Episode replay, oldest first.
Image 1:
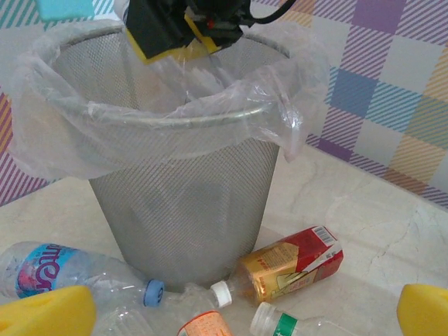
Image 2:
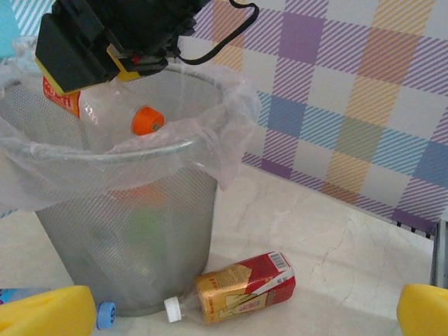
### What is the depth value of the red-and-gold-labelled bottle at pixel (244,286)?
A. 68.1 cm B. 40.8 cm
B

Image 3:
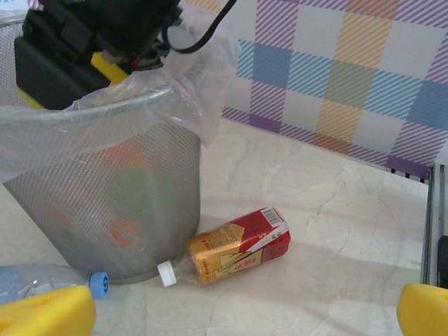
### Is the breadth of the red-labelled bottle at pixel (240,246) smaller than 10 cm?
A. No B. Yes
B

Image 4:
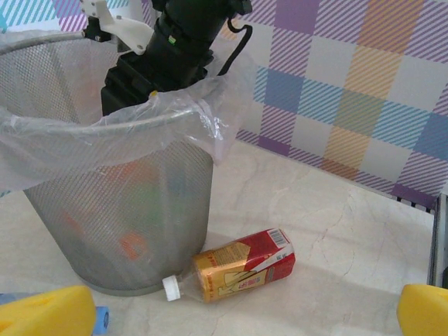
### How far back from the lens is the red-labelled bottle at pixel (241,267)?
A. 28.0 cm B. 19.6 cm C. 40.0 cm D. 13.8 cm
C

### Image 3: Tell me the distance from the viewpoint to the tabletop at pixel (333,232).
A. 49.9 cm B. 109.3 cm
A

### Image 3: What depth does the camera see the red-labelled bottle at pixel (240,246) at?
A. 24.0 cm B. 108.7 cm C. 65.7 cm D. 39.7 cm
D

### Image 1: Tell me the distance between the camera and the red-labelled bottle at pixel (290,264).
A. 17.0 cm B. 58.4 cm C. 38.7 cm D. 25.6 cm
C

